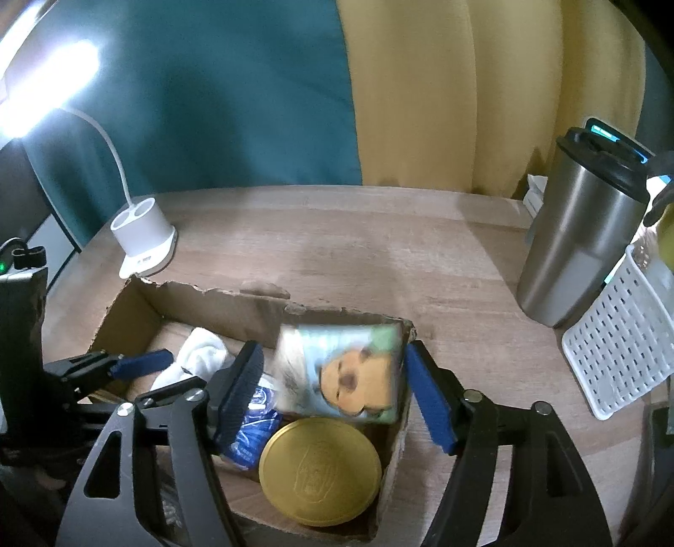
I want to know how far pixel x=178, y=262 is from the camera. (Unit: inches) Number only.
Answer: 12.1
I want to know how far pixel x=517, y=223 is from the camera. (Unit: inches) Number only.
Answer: 10.9
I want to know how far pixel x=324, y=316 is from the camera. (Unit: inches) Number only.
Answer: 5.9
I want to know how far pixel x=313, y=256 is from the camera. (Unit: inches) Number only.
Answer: 11.2
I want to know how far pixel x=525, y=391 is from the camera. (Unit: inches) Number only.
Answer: 5.9
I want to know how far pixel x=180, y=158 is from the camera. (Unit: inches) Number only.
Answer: 15.3
